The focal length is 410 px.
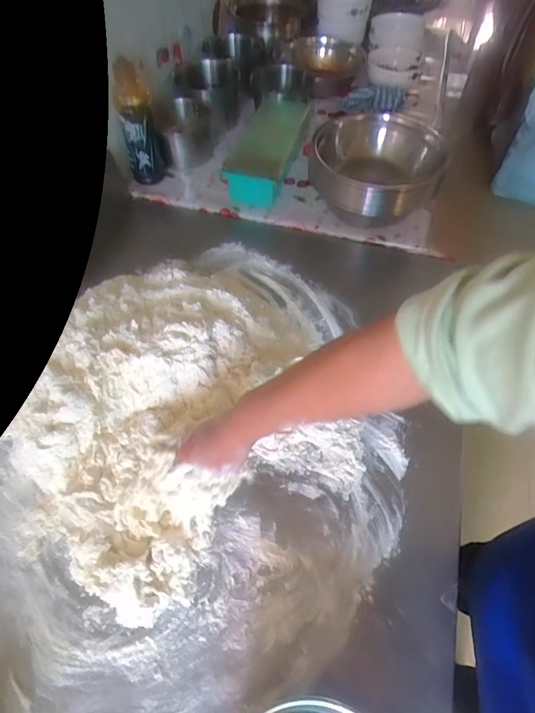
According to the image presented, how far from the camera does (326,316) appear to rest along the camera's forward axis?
2.333ft

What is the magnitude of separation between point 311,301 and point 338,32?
933 mm

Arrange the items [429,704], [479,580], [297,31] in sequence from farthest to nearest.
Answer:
[297,31] > [479,580] > [429,704]

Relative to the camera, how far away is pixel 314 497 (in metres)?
0.535

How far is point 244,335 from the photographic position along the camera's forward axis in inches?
24.32

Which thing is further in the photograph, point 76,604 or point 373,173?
point 373,173

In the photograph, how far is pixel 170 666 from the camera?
430mm

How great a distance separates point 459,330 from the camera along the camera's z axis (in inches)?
10.55

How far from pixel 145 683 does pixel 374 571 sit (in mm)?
272

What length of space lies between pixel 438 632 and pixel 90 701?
0.372 metres

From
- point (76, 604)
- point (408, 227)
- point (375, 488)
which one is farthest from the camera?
point (408, 227)

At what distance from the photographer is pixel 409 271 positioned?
2.735ft

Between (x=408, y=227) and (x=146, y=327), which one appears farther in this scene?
(x=408, y=227)

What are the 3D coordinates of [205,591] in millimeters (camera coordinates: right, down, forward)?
(-70, 267, 467)

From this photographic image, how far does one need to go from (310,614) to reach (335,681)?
6.3 centimetres

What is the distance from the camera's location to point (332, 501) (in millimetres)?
532

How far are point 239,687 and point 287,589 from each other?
10.2 cm

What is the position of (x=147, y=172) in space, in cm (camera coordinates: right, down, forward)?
(-24.6, -37.7, 84.1)

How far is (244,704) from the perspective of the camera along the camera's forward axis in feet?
1.361

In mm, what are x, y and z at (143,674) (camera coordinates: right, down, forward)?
(-129, 331, 427)

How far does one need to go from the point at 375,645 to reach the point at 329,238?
65.2 centimetres

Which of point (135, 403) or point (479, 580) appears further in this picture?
point (479, 580)

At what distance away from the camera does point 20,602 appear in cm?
45.7
